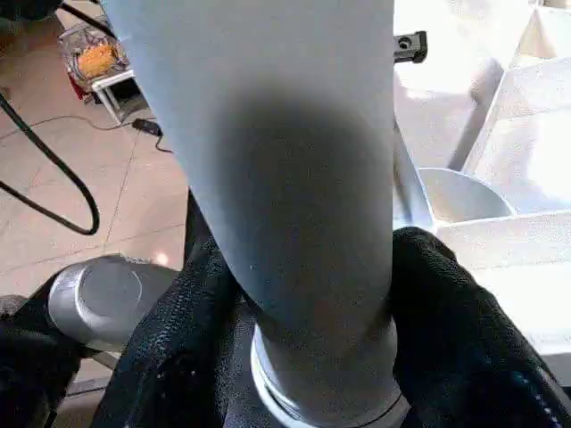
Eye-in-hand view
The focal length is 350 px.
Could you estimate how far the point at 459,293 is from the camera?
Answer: 74 mm
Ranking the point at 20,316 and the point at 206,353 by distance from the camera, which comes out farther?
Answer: The point at 20,316
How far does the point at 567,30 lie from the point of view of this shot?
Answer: 301 mm
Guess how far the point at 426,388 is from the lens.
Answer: 73 mm
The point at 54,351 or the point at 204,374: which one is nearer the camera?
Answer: The point at 204,374
